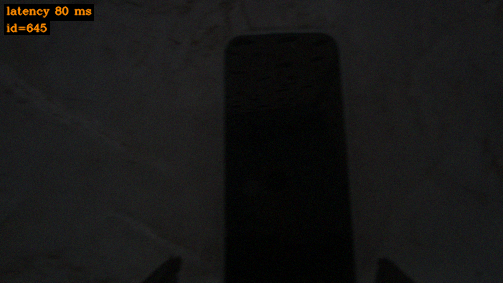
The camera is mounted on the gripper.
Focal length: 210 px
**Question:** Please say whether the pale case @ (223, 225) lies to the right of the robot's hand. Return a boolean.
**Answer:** false

